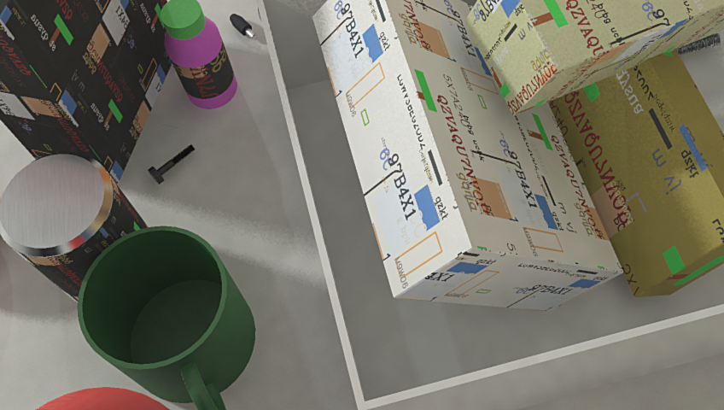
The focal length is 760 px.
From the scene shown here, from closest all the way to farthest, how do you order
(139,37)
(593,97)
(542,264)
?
(542,264) < (593,97) < (139,37)

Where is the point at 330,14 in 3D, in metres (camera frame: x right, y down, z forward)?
(-0.021, -0.128, 0.509)

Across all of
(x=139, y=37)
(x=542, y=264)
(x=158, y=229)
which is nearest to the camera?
(x=542, y=264)

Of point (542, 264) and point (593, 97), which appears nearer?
point (542, 264)

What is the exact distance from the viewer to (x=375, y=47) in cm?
47.1

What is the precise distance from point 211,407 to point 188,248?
0.110 meters

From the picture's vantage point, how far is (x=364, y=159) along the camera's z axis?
464mm

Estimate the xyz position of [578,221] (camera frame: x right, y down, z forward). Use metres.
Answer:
(0.139, 0.011, 0.489)

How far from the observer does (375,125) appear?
18.13 inches

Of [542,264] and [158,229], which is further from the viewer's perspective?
[158,229]

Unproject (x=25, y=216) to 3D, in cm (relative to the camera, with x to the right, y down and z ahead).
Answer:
(-20.8, 0.7, 47.0)

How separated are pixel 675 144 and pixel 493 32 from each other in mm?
139

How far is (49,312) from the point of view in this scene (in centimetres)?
56.0

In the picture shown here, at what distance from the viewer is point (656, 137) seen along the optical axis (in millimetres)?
499

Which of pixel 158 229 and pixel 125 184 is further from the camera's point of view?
pixel 125 184

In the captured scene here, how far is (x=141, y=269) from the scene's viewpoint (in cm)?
51.8

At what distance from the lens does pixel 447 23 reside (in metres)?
0.513

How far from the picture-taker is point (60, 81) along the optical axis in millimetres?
501

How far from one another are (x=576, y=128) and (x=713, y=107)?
0.407 feet

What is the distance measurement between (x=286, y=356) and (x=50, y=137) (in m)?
0.235

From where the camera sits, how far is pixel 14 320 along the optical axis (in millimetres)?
558

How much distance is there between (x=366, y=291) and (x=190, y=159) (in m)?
0.183

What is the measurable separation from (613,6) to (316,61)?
0.248 metres
